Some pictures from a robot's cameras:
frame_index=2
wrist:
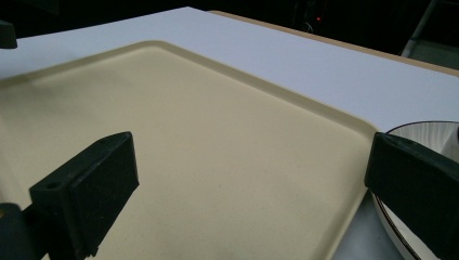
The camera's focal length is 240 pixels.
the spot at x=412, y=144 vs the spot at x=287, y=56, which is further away The spot at x=287, y=56
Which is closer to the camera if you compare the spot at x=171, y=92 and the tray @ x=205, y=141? The tray @ x=205, y=141
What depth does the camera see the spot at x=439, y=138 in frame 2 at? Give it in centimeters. 19.3 centimeters
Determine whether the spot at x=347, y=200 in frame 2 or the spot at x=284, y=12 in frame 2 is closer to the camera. The spot at x=347, y=200 in frame 2
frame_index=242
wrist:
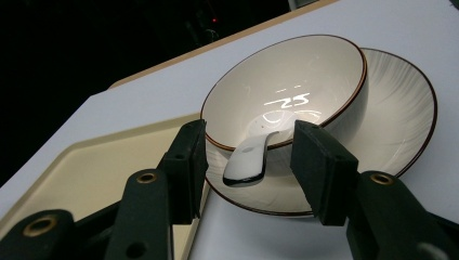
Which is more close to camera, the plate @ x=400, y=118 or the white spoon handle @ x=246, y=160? The white spoon handle
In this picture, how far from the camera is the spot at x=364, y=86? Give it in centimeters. 12.6 centimeters
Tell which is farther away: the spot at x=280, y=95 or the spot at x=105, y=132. The spot at x=105, y=132
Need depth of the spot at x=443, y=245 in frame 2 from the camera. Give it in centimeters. 6.4 centimeters
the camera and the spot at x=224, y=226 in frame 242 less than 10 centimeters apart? No
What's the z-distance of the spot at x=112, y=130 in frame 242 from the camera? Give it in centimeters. 43.7 centimeters
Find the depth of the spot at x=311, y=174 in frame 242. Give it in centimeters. 8.4 centimeters
